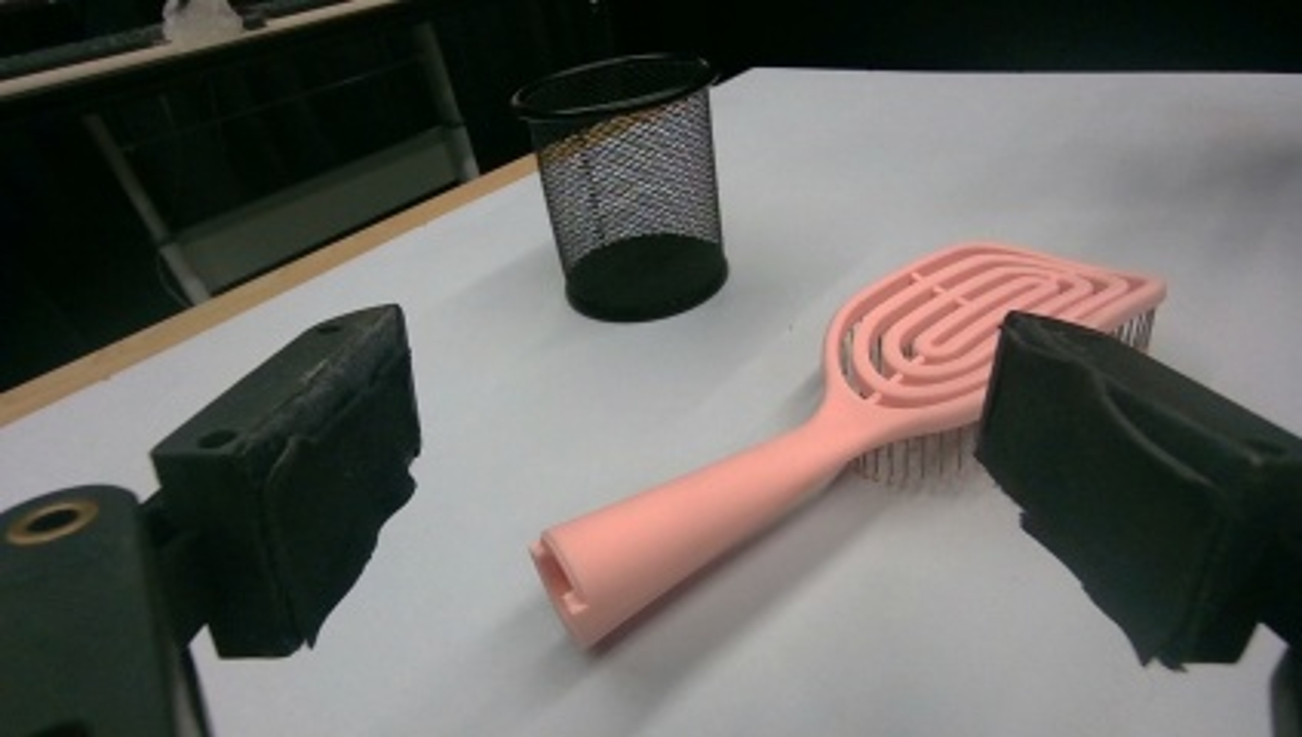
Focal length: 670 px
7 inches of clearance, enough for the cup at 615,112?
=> Yes.
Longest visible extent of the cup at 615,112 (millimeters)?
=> About 125 millimeters.
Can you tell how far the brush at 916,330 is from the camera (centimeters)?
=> About 22.1 centimeters.
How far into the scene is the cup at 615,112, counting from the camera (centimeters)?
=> About 25.6 centimeters.
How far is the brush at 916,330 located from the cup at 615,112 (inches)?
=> About 5.4 inches.
